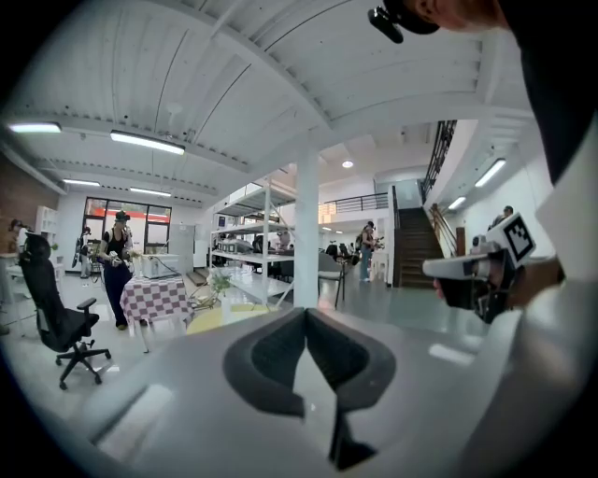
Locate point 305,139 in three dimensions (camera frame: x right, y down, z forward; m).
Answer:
(0.042, -1.471, 1.843)

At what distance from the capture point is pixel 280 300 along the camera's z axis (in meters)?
1.66

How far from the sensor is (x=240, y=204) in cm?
222.6

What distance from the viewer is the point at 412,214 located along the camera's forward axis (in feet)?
16.75

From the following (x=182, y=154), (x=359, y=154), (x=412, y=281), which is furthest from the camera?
(x=359, y=154)

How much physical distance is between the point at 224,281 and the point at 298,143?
211.5cm

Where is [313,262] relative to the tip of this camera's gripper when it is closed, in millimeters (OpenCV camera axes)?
(137, 263, 1684)

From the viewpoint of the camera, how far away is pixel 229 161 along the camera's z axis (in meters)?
2.40

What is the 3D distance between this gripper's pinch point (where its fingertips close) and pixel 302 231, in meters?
1.67

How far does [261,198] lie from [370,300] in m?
2.42

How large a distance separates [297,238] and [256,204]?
1.01 meters

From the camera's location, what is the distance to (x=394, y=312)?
5.456 feet

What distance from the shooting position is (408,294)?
2.20 metres

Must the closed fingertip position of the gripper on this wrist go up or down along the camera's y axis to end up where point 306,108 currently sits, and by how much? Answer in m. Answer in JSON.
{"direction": "up", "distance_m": 1.504}

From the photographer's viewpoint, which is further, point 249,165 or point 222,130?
point 249,165

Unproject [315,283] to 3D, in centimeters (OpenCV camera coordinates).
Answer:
(17.4, 59.9, 181.7)

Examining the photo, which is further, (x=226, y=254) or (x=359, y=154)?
(x=359, y=154)

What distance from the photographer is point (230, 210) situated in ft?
8.37

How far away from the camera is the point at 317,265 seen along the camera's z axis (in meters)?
1.85

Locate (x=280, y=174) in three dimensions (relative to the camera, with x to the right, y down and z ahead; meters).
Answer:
(-1.081, -3.246, 6.695)

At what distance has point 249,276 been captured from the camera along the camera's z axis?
2.37 metres

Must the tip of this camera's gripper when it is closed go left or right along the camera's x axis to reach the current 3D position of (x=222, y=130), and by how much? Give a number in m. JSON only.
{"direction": "left", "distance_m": 1.224}

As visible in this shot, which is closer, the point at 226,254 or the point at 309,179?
the point at 309,179

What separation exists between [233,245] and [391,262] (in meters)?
3.18

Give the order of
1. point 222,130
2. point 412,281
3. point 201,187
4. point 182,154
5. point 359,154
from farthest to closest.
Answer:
point 359,154 → point 201,187 → point 412,281 → point 182,154 → point 222,130

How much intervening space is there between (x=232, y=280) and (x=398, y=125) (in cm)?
314.8

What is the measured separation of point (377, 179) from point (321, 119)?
7.24 m
